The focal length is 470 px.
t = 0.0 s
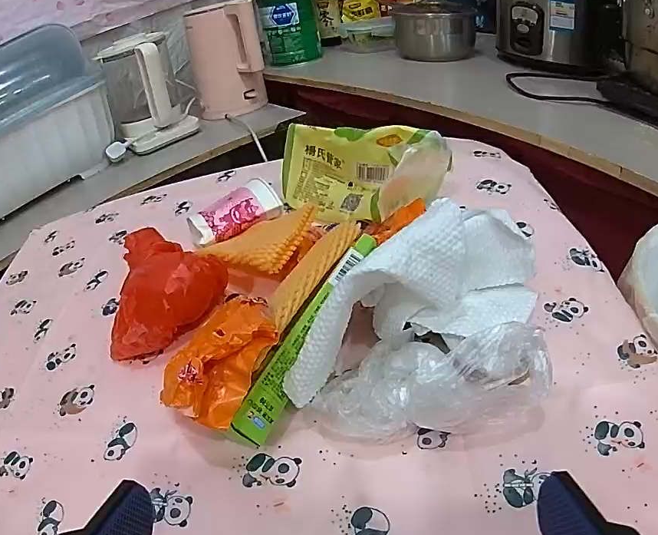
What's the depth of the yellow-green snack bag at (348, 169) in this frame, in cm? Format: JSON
{"estimate_cm": 46.3}

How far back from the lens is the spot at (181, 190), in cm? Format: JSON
{"estimate_cm": 62.4}

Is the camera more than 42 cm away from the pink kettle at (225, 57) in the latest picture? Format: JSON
{"estimate": true}

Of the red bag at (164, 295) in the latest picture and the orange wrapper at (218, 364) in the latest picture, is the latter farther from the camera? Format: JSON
{"estimate": false}

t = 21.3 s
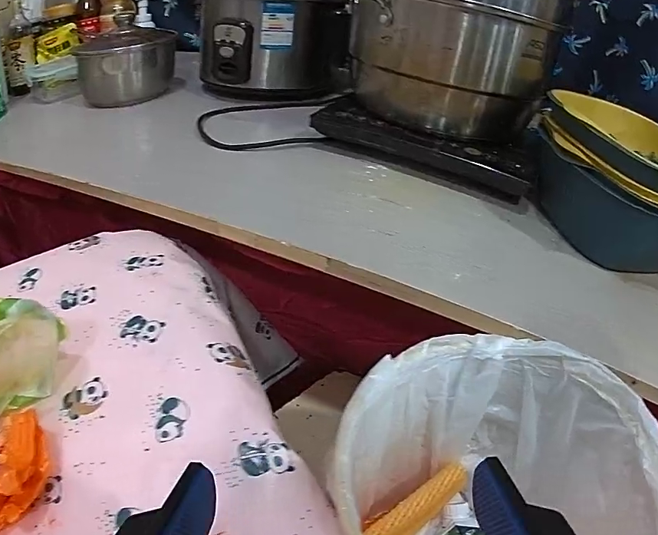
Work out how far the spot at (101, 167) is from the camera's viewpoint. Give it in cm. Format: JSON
{"estimate_cm": 52.3}

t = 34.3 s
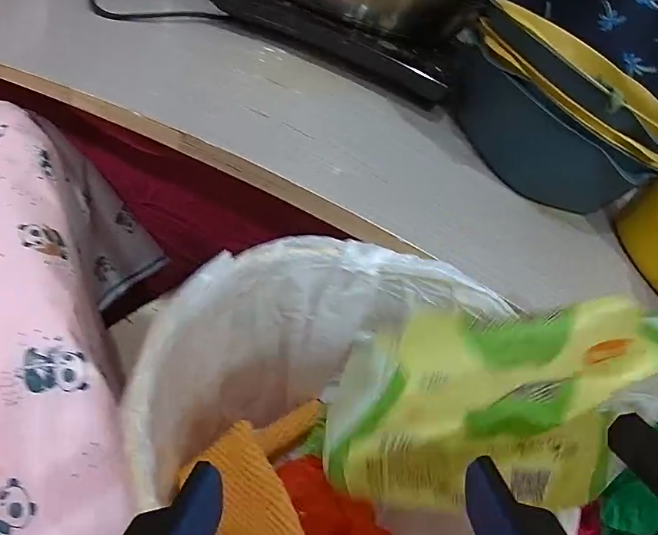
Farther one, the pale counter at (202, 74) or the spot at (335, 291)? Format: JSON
{"estimate": "pale counter at (202, 74)"}

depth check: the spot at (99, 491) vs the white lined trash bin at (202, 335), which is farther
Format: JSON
{"estimate": "white lined trash bin at (202, 335)"}

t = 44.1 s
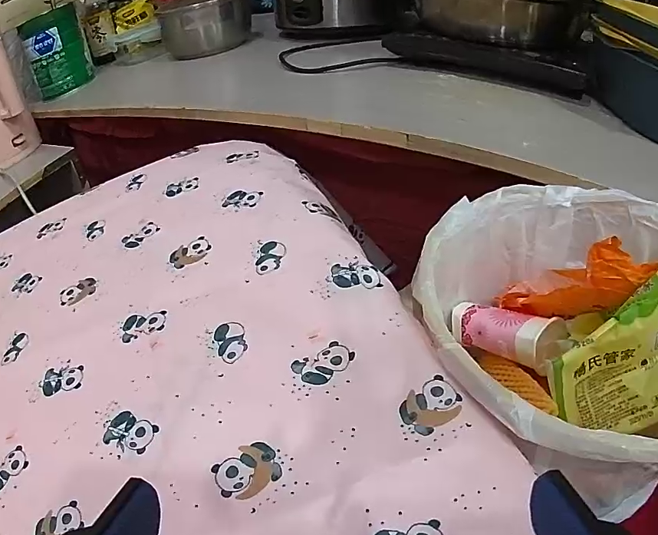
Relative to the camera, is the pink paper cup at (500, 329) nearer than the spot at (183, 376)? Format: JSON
{"estimate": false}

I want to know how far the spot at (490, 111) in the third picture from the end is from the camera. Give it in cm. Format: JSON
{"estimate_cm": 52.2}

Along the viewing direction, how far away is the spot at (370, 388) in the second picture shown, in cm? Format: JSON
{"estimate_cm": 30.6}

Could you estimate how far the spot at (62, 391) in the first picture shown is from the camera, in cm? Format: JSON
{"estimate_cm": 34.6}

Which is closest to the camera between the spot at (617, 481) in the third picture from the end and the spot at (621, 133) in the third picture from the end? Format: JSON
{"estimate": "spot at (617, 481) in the third picture from the end"}

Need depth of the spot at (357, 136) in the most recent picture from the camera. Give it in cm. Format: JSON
{"estimate_cm": 46.5}

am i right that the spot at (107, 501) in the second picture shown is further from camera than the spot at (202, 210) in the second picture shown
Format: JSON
{"estimate": false}

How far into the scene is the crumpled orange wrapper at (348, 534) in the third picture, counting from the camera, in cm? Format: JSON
{"estimate_cm": 28.3}

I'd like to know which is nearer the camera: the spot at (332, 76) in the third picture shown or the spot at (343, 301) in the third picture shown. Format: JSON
{"estimate": "spot at (343, 301) in the third picture shown"}

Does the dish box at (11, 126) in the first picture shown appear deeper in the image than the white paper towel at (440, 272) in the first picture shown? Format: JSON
{"estimate": true}

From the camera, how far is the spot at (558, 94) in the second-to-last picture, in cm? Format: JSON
{"estimate_cm": 33.0}

